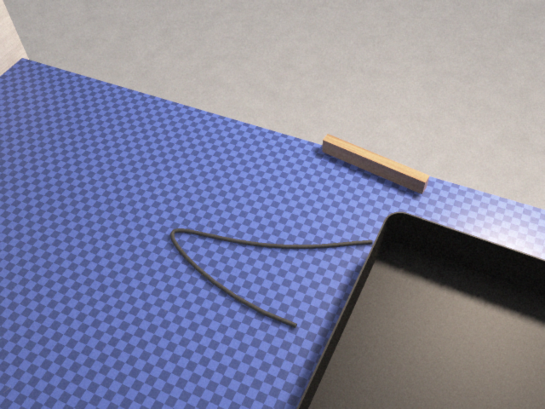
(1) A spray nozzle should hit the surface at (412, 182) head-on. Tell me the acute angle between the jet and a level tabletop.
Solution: 1 deg
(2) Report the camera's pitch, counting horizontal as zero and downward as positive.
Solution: 51 deg
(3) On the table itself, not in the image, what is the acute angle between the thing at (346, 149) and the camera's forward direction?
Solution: 54 deg
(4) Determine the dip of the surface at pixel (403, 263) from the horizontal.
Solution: 0 deg
